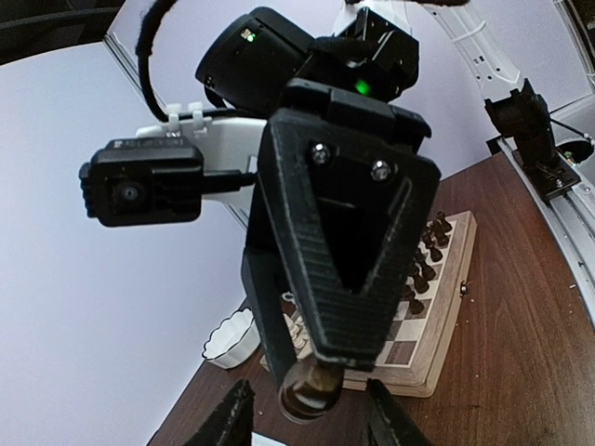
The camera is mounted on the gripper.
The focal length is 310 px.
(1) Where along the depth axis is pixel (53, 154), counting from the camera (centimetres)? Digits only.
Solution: 56.8
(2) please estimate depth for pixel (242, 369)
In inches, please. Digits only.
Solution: 20.6
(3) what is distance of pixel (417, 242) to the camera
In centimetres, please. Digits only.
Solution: 8.8
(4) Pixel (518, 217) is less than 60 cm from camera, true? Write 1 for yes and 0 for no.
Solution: 1
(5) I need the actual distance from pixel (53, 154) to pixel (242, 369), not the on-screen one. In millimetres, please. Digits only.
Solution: 659
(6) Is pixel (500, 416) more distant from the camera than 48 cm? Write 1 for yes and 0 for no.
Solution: 0
